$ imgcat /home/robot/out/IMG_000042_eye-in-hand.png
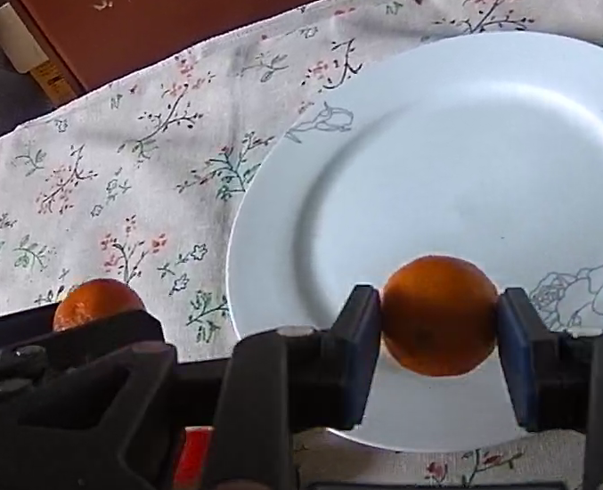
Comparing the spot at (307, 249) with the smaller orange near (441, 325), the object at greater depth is the spot at (307, 249).
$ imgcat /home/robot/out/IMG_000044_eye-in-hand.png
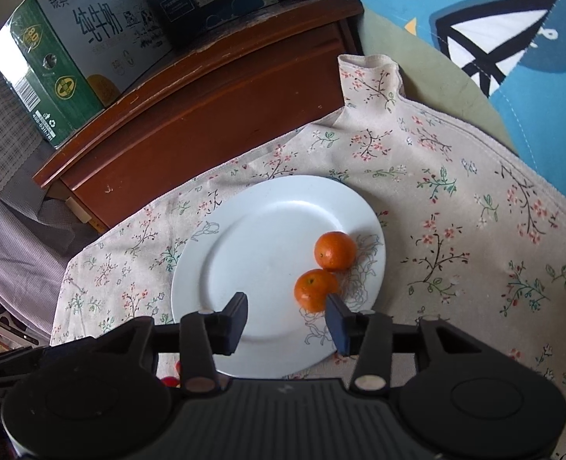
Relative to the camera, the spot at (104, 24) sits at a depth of 0.27 m.
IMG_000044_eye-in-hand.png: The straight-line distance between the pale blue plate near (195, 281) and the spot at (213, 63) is 0.23 m.
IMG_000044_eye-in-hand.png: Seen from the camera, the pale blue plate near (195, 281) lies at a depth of 0.27 m.
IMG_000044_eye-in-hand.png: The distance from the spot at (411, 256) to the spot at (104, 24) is 0.47 m.
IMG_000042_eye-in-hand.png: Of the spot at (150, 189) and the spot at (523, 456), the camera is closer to the spot at (523, 456).
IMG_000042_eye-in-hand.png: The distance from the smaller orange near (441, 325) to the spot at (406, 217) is 0.15 m.
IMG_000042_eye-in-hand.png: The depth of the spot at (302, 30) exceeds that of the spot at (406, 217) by 0.11 m.
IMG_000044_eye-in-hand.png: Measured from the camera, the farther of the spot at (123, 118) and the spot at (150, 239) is the spot at (150, 239).
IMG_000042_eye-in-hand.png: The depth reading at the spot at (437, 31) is 0.34 m.
